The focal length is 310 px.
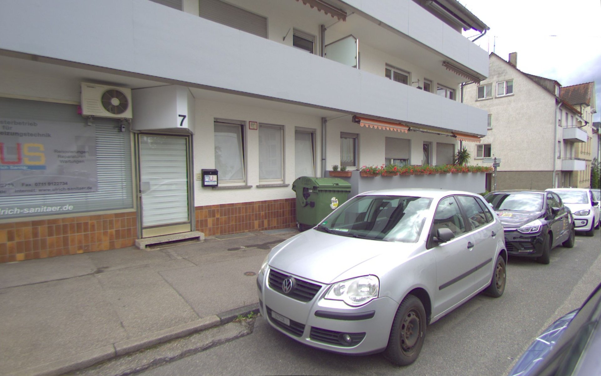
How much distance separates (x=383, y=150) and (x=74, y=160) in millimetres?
9704

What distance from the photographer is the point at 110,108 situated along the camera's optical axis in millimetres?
5635

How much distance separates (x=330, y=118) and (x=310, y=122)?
2.02 ft

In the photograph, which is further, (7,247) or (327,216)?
(7,247)

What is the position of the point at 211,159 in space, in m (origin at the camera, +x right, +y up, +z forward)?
(-2.00, 0.57, 7.30)

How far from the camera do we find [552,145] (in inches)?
991

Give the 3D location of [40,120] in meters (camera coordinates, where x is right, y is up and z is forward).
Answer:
(-4.36, 1.05, 5.29)

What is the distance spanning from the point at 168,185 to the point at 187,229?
103 centimetres

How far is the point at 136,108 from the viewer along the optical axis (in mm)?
6111

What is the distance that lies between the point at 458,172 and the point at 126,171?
40.2 feet

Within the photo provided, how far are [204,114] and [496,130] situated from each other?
96.1 feet

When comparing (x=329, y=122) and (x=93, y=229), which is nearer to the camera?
(x=93, y=229)

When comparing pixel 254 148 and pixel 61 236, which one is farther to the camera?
pixel 254 148

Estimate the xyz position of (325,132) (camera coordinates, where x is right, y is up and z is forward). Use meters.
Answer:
(0.91, 1.56, 9.70)

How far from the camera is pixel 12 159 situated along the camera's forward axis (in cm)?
508

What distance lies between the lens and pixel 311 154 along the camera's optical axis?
9.69 m

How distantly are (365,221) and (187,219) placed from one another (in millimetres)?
4169

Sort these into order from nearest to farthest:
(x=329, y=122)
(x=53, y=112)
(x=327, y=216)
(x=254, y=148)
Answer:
1. (x=327, y=216)
2. (x=53, y=112)
3. (x=254, y=148)
4. (x=329, y=122)

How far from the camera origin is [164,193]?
22.0 ft

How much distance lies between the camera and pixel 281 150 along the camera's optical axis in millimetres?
8826

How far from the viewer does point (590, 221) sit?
954cm

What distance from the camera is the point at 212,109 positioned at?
7.30m

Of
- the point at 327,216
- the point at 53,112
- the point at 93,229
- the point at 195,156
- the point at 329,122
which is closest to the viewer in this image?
the point at 327,216
